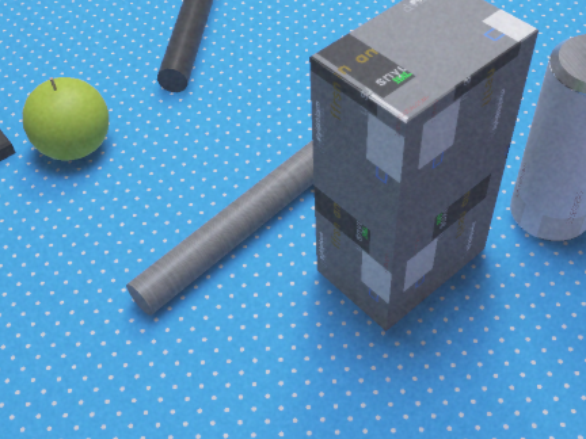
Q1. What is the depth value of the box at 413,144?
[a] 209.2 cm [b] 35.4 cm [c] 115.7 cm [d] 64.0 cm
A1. b

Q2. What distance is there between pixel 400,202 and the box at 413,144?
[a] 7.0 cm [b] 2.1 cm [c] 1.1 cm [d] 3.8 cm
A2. d

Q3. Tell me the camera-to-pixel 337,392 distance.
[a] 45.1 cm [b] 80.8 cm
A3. a

